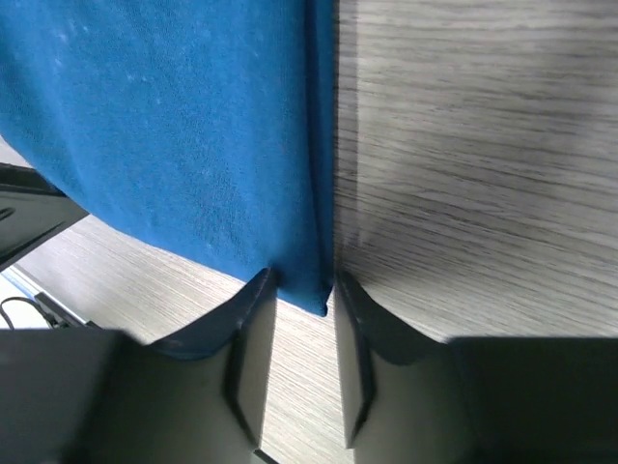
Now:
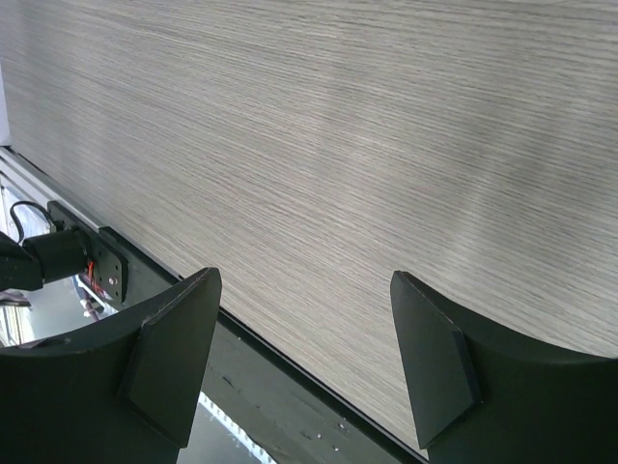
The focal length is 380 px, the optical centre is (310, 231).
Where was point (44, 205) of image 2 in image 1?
[32, 297]
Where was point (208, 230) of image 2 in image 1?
hidden
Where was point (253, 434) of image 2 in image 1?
out of view
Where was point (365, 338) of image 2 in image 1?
out of view
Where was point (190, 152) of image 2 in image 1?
[127, 281]
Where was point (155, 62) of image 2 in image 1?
hidden
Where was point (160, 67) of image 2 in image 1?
hidden
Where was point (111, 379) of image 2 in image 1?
on the gripper
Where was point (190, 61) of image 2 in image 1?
hidden
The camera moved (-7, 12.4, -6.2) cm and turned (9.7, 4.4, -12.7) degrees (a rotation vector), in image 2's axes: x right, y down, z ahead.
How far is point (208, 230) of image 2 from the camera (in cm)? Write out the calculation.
Same point in image 1: hidden, so can't triangulate
Estimated depth ≈ 35.4 cm
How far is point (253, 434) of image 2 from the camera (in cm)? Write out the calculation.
Same point in image 1: out of view, so can't triangulate
Estimated depth ≈ 38.5 cm
